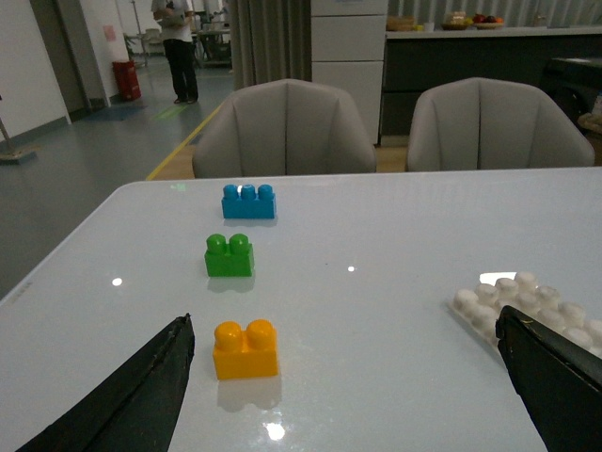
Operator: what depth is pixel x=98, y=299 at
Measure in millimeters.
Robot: The camera sees pixel x=98, y=299 at a depth of 519 millimeters.
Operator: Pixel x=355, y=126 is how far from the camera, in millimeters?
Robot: Pixel x=355, y=126 lies at roughly 989 millimeters from the camera.
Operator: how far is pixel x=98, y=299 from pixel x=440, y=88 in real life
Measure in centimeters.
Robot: From pixel x=440, y=88 to pixel x=98, y=299 it is 98.9 centimeters.
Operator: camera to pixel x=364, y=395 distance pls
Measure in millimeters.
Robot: The range from the camera to pixel x=364, y=395 is 371 millimeters.
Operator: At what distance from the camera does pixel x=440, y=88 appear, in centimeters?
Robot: From the viewpoint of this photo, pixel x=440, y=88 is 104.6 centimeters away.
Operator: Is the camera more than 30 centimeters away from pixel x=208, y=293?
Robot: Yes.
